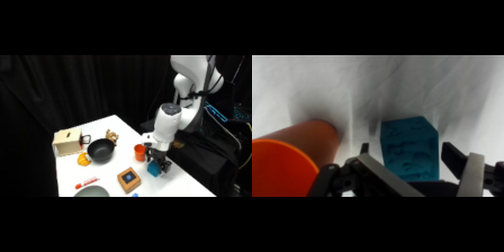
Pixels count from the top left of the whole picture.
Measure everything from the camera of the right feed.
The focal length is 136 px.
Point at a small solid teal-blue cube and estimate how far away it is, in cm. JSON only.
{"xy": [409, 150], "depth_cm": 13.2}
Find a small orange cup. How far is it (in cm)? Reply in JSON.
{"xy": [292, 159], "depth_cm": 17.0}
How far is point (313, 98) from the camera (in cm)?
17.0
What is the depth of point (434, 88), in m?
0.160
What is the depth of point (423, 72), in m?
0.155
